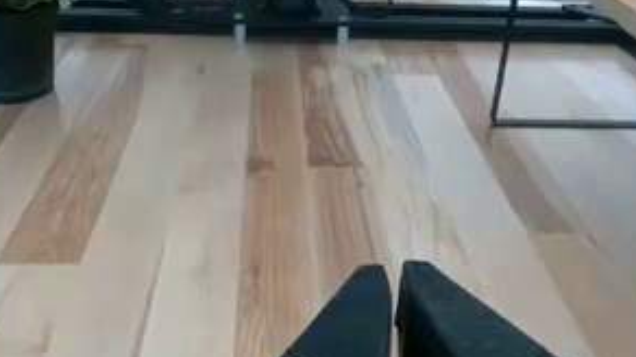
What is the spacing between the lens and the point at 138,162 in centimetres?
49.4

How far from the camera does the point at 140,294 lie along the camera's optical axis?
0.369 m

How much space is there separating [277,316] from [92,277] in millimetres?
104

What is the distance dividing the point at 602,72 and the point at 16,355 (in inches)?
23.33

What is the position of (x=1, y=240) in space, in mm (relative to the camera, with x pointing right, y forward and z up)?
(-182, 406, -36)

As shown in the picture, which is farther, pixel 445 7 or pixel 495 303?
pixel 445 7

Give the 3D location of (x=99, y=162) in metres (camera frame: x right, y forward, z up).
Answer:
(-0.152, 0.491, 0.011)

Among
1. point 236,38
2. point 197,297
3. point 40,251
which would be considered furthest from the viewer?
point 236,38

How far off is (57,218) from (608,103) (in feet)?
1.556

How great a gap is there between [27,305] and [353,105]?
324 millimetres

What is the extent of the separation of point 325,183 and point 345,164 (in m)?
0.031

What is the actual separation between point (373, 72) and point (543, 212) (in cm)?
26.0

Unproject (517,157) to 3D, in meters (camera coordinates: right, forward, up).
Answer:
(0.149, 0.526, 0.016)

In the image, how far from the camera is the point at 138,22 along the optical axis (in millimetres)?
737

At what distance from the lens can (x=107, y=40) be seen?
0.716m

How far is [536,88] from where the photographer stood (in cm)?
65.3

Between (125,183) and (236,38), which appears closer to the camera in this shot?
(125,183)

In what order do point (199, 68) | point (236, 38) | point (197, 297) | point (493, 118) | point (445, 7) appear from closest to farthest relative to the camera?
1. point (197, 297)
2. point (493, 118)
3. point (199, 68)
4. point (236, 38)
5. point (445, 7)

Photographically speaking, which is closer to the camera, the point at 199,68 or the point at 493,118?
the point at 493,118

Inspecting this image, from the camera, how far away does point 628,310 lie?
37.6 centimetres

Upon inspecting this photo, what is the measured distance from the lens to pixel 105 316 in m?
0.355

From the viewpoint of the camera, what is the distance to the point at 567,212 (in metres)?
0.460

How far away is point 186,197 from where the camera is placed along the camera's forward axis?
0.456 metres
